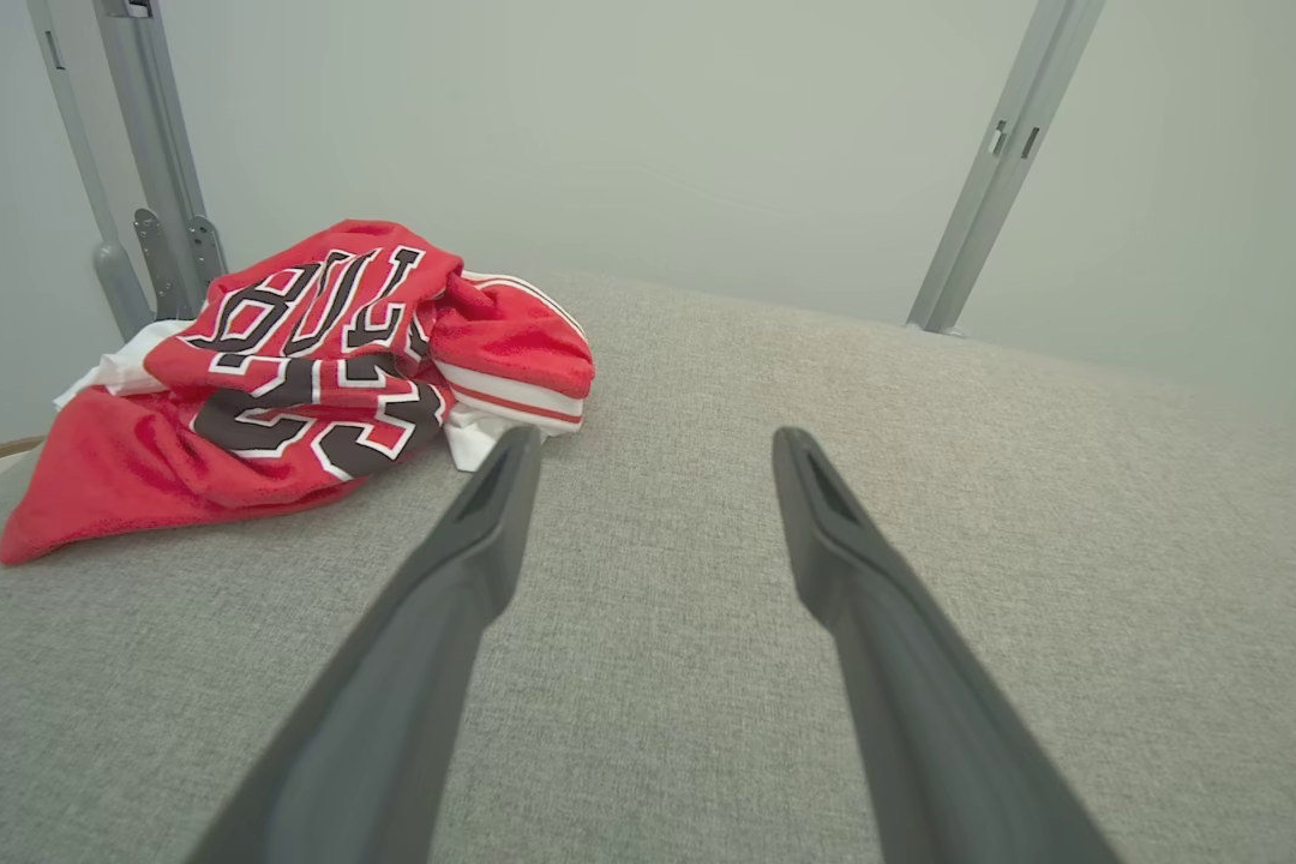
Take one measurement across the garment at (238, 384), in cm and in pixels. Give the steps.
Actual size: about 19.5 cm
Endpoints: (53, 428), (561, 310)
Size in pixels = sqrt((561 - 53)^2 + (428 - 310)^2) = 522 px
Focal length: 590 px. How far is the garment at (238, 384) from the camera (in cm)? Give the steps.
Depth = focal length * actual size / size in pixels = 590 * 19.5 / 522 = 22.0 cm
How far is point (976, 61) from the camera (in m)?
0.581
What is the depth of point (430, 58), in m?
0.588
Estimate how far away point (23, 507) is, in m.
0.183
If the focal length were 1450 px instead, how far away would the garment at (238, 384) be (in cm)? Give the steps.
Depth = focal length * actual size / size in pixels = 1450 * 19.5 / 522 = 54.2 cm
